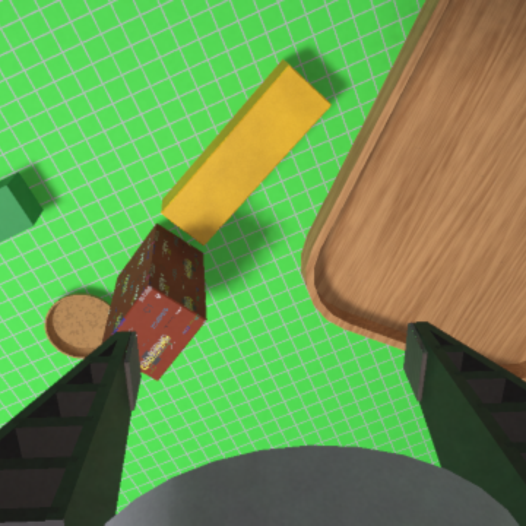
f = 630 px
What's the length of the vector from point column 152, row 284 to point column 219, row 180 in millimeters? 88 mm
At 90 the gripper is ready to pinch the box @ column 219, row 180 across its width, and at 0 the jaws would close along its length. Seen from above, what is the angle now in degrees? 47°
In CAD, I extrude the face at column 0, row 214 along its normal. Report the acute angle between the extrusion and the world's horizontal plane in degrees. 90°
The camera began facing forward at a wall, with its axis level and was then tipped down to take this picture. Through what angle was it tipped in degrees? 65°
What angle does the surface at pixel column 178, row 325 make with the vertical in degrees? 90°
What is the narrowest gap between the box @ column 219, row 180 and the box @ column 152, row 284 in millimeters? 14 mm
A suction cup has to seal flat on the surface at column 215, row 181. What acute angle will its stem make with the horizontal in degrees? 90°
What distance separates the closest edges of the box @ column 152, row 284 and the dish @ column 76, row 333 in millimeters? 18 mm
